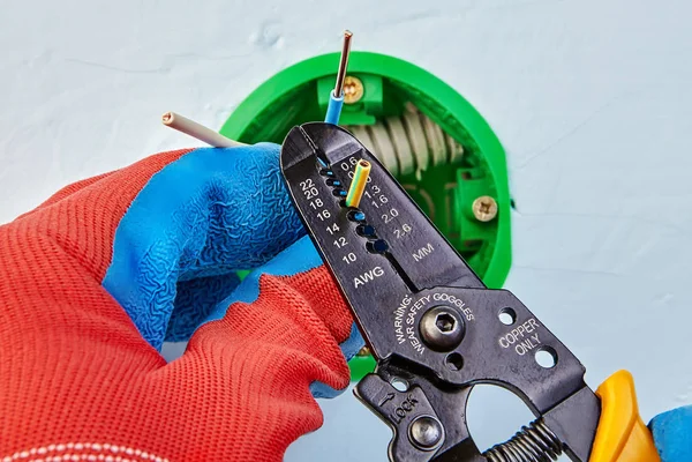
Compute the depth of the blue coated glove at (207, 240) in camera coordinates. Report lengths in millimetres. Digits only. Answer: 232
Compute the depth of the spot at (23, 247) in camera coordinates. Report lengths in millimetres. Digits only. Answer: 190
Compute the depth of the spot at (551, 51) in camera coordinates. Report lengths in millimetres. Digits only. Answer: 276
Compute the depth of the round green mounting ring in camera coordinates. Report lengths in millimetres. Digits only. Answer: 282
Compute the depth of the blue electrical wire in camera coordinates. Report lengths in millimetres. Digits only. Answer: 228
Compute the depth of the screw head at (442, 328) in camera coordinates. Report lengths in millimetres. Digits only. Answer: 206
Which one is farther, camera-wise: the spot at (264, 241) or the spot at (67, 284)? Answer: spot at (264, 241)
